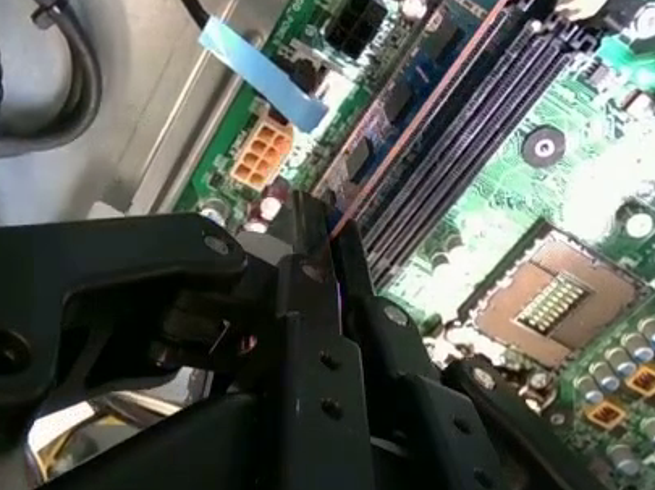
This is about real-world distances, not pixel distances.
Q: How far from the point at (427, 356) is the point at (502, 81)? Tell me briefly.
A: About 3.2 inches apart.
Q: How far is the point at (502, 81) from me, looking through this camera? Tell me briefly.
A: It's 6.5 inches away.
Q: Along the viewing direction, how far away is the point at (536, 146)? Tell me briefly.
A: Roughly 7.1 inches.
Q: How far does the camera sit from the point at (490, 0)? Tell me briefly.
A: It's about 6.1 inches away.
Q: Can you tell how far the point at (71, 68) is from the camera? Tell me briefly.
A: Estimated at 7.1 inches.
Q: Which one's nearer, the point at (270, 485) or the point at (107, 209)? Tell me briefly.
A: That's the point at (270, 485).
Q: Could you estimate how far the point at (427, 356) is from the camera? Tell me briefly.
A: It's about 4.7 inches away.
